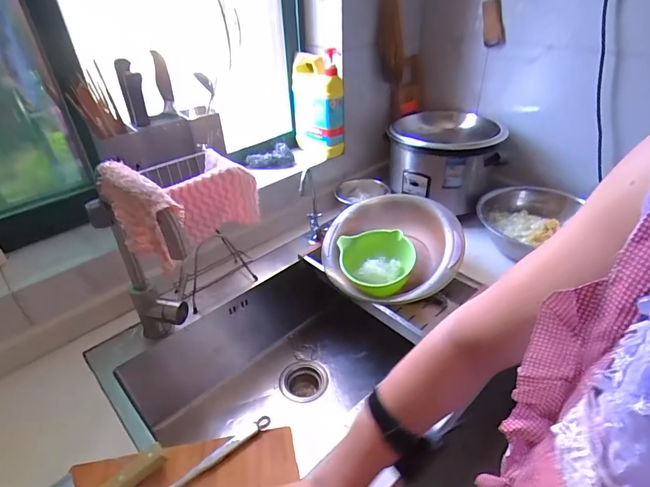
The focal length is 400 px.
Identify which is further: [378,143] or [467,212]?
[378,143]

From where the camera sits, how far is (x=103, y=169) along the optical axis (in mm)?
538

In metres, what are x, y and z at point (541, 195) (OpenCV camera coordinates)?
(0.516, -0.115, 0.964)

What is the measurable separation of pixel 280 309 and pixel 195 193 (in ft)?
1.291

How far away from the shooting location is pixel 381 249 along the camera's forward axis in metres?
0.884

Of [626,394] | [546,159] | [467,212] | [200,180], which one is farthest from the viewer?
[546,159]

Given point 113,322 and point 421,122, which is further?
point 421,122

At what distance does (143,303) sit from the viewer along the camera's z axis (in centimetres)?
71.7

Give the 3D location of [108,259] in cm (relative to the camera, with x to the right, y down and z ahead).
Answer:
(-41.4, 3.0, 77.3)

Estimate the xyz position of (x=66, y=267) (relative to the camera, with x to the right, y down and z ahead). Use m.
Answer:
(-0.490, 0.045, 0.765)

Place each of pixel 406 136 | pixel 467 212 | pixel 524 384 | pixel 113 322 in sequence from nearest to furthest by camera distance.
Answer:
pixel 524 384
pixel 113 322
pixel 406 136
pixel 467 212

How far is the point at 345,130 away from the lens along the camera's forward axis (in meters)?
1.054

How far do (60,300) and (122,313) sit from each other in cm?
11.9

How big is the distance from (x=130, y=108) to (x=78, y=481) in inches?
24.41

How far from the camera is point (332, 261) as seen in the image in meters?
0.901

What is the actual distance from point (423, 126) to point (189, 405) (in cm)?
87.7

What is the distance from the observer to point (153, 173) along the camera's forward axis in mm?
709

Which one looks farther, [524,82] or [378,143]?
[378,143]

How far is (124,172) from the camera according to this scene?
511 millimetres

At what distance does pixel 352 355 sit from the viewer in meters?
0.949

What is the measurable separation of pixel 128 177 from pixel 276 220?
0.522 metres

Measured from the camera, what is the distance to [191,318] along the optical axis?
0.811m

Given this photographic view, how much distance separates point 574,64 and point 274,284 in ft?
3.128
